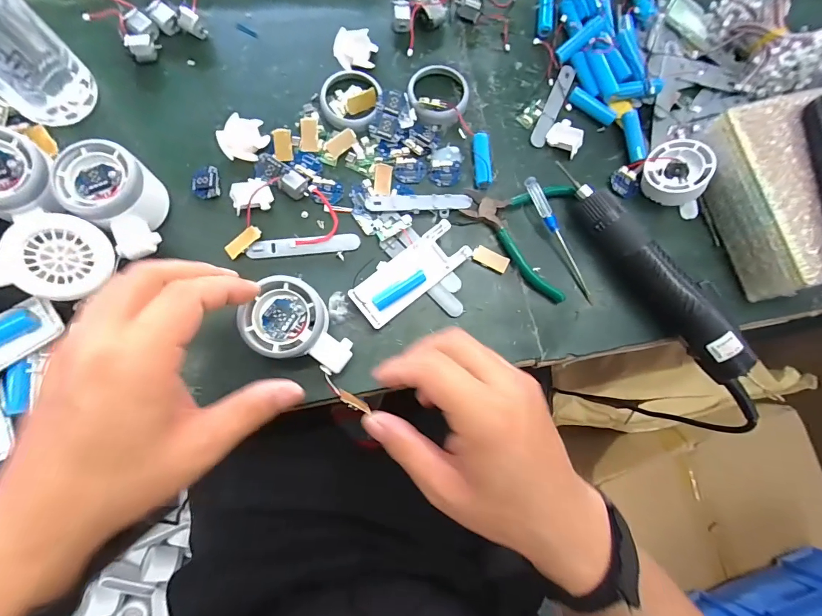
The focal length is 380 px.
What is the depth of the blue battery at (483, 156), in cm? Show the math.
Opposite edges: (480, 131), (485, 189)
Real size ≈ 5.4 cm
Apparent size = √((485 - 480)² + (189 - 131)²) = 58 px
Depth = focal length · real size / apparent size = 380 · 5.4 / 58 = 35.4 cm
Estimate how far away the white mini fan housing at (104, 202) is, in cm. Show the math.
Opposite edges: (59, 154), (161, 241)
Real size ≈ 10.6 cm
Apparent size = √((161 - 59)² + (241 - 154)²) = 134 px
Depth = focal length · real size / apparent size = 380 · 10.6 / 134 = 30.1 cm
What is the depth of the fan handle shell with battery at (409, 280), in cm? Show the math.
Opposite edges: (367, 320), (467, 245)
Real size ≈ 10.7 cm
Apparent size = √((467 - 367)² + (320 - 245)²) = 125 px
Depth = focal length · real size / apparent size = 380 · 10.7 / 125 = 32.5 cm
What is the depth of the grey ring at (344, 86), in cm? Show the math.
Opposite edges: (319, 95), (381, 95)
Real size ≈ 5.8 cm
Apparent size = 381 - 319 = 62 px
Depth = focal length · real size / apparent size = 380 · 5.8 / 62 = 35.5 cm
